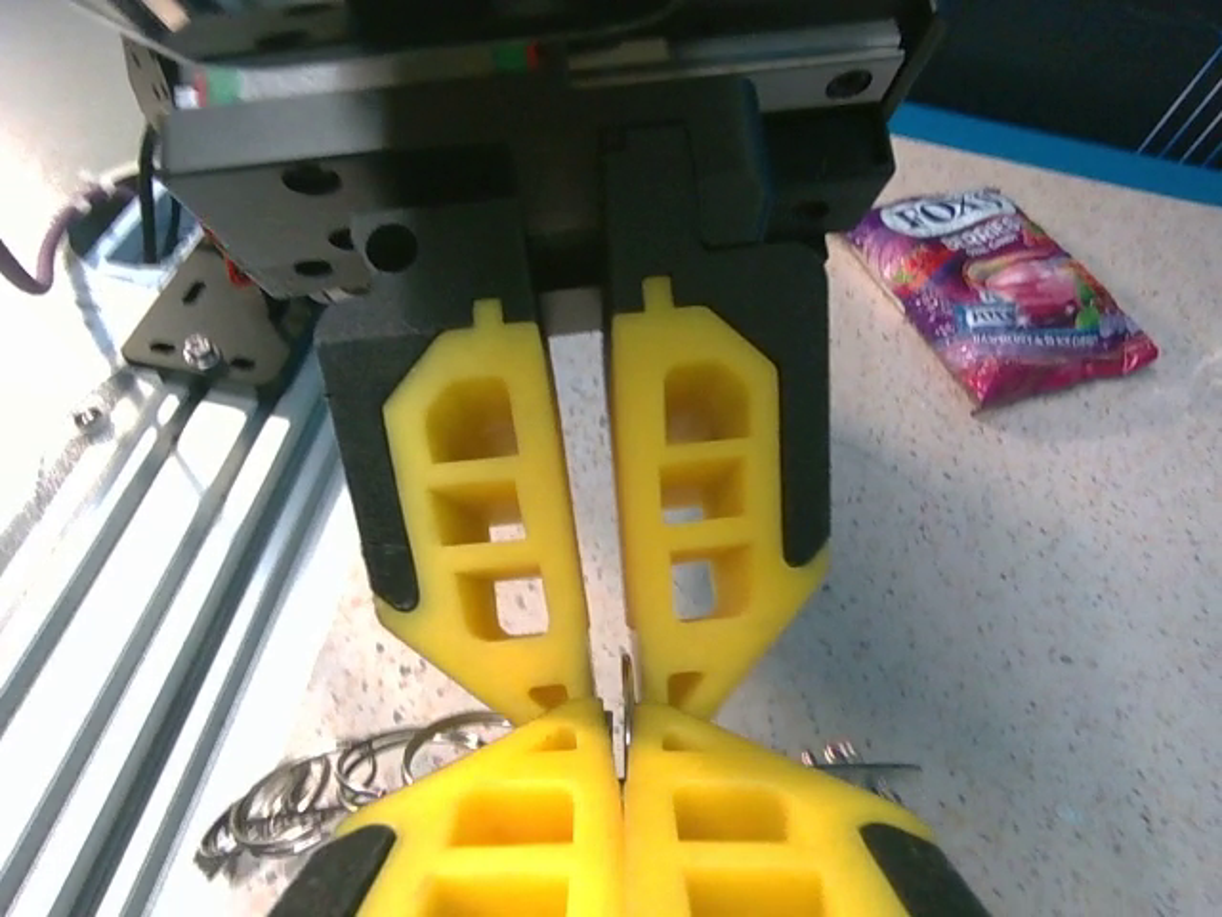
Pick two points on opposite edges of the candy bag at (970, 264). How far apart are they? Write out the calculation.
True span ~ 14.5 cm
Endpoints: (914, 199), (1074, 384)
Apparent span = sqrt((1074 - 914)**2 + (384 - 199)**2) = 245 px
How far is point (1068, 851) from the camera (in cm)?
26.6
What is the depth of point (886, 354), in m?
0.403
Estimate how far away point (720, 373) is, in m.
0.092
